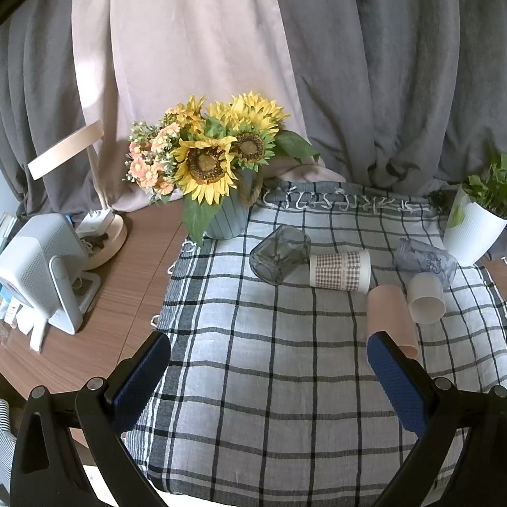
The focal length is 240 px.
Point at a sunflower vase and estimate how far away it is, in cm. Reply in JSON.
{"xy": [229, 218], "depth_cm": 43.3}
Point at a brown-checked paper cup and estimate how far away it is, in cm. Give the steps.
Pixel: (339, 270)
Endpoints: (309, 274), (371, 271)
Apparent size = sqrt((371 - 309)**2 + (274 - 271)**2) = 62 px
True size ~ 9.4 cm
Depth = focal length * true size / apparent size = 240 * 9.4 / 62 = 36.4 cm
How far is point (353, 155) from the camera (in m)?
0.47
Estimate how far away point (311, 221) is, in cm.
51.1
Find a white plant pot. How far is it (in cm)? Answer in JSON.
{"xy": [472, 227], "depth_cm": 34.9}
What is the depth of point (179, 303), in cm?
37.3
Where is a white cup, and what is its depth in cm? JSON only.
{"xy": [424, 299], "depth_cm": 30.4}
